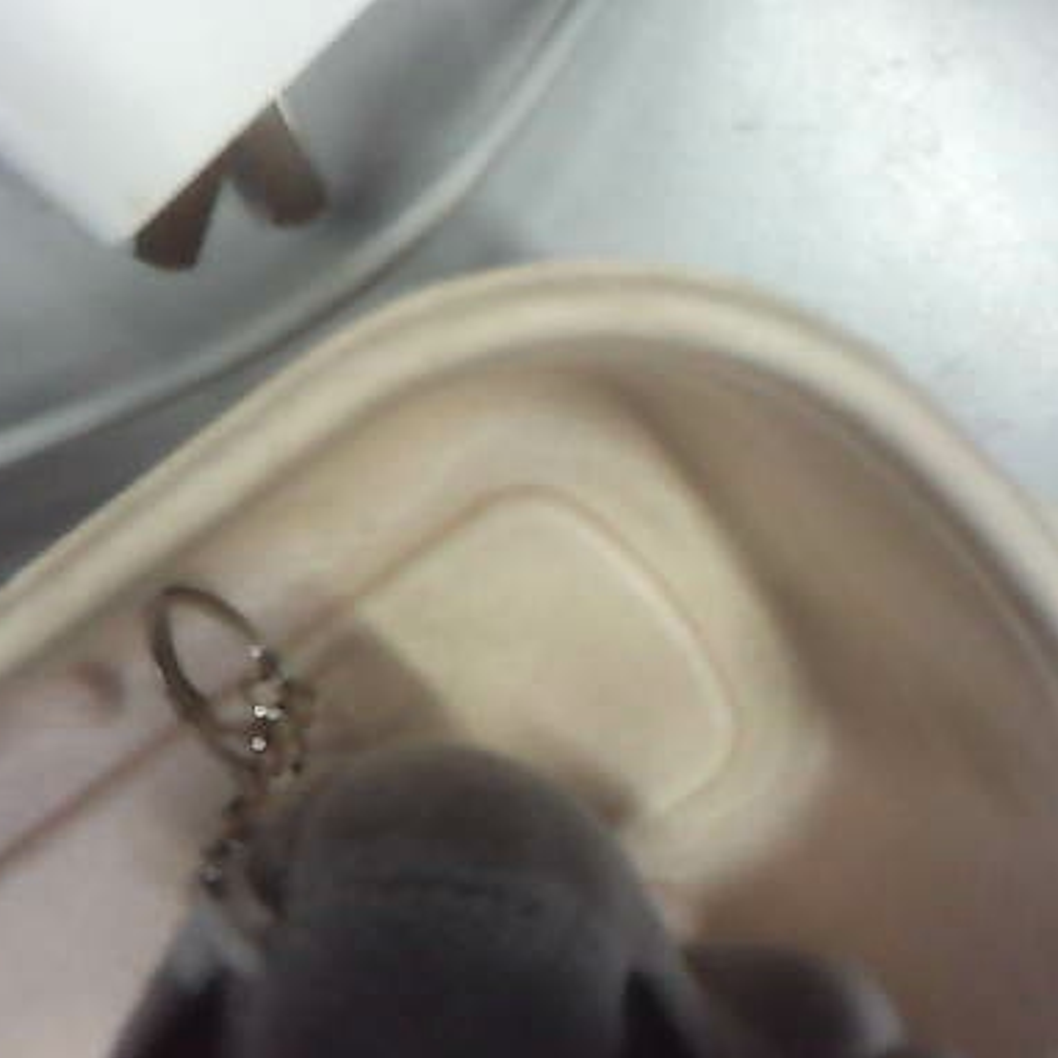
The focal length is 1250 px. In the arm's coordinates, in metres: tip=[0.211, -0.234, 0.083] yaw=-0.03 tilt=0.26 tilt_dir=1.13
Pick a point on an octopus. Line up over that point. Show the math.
Octopus: at (477, 956)
Spot straight below the gripper: (432, 991)
Gap right in the picture ≈ 0.003 m
Gap up in the picture ≈ 0.007 m
Picture right, in the arm's axes = (cos(yaw), sin(yaw)) = (cos(-0.03), sin(-0.03)) = (1.000, -0.030)
Picture up, in the arm's axes = (-sin(yaw), cos(yaw)) = (0.030, 1.000)
Move = gap right × picture right + gap up × picture up = 0.003 × (1.000, -0.030) + 0.007 × (0.030, 1.000) = (0.003, 0.007) m
New position = tip + move = (0.211, -0.234) + (0.003, 0.007) = (0.214, -0.227) m
Length of the move = √(0.003² + 0.007²) = 0.008 m
Already lined up (within 0.02 m)? 0.008 < 0.02, so yes
